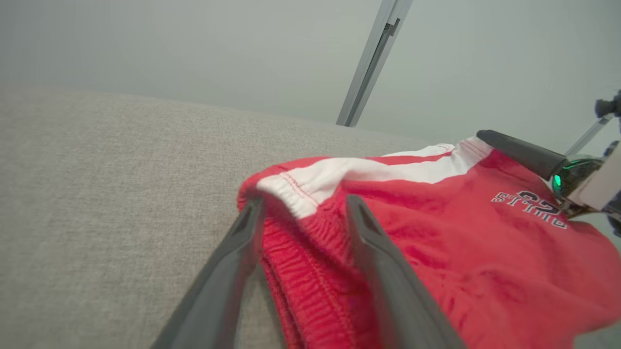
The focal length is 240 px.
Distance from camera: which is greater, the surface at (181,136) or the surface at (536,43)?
the surface at (536,43)
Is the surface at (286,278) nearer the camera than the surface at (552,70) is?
yes
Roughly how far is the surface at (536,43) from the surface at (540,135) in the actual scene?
386 mm
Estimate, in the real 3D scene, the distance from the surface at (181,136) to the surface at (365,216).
163 mm
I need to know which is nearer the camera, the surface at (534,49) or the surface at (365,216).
the surface at (365,216)
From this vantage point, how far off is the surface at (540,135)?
843 mm
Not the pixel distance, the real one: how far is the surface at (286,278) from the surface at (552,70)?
1006 mm
